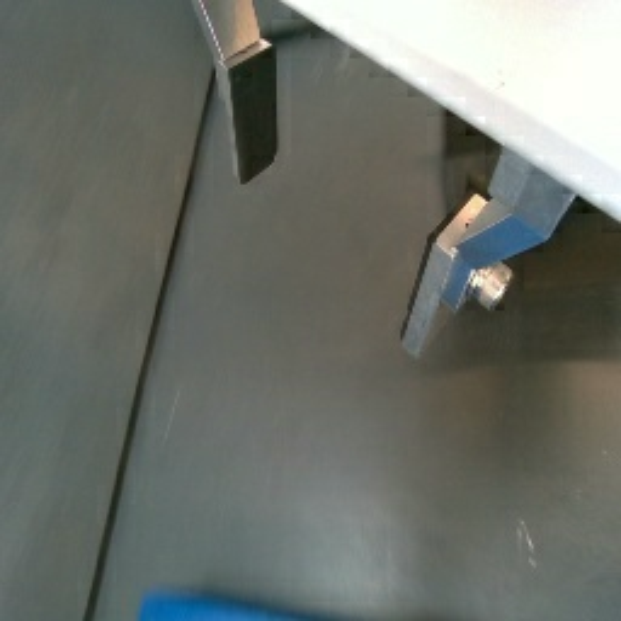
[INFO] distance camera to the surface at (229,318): 26.8 cm
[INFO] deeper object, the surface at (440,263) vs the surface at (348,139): The surface at (348,139)
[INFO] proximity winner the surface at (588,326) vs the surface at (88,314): The surface at (588,326)
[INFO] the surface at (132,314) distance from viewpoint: 26.9 cm
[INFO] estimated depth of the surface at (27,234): 24.4 cm
